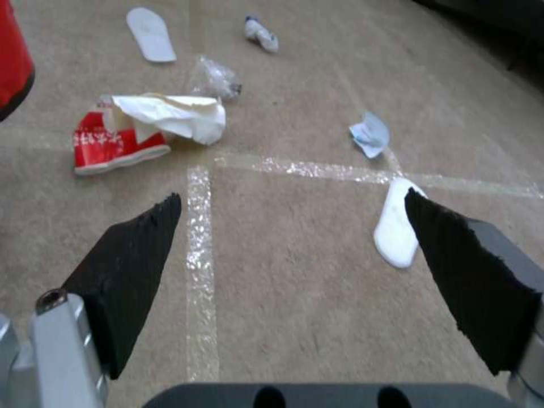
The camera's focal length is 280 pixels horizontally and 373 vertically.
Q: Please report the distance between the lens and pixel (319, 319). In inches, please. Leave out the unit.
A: 17
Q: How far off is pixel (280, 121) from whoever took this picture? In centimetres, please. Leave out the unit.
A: 75
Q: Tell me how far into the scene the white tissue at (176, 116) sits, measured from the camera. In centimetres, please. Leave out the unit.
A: 53
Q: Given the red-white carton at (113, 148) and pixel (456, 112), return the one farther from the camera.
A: pixel (456, 112)
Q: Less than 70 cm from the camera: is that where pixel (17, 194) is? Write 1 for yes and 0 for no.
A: 1
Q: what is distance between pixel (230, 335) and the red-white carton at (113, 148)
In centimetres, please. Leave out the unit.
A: 33
